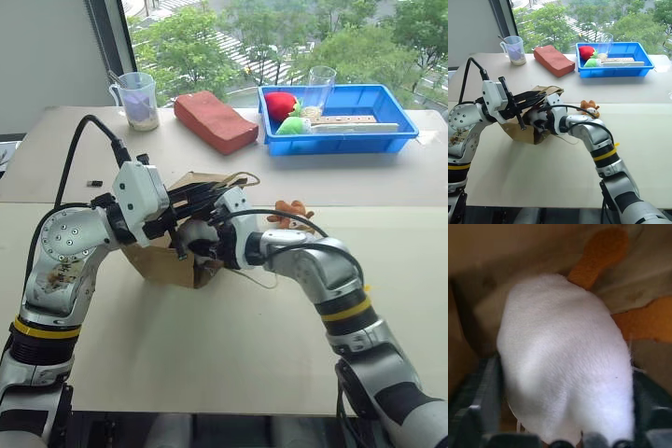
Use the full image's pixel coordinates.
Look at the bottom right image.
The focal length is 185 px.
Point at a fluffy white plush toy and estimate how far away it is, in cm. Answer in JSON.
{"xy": [561, 354], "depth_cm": 6.6}
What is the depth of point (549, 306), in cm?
8.3
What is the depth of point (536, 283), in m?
0.101
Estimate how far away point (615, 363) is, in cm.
6.3
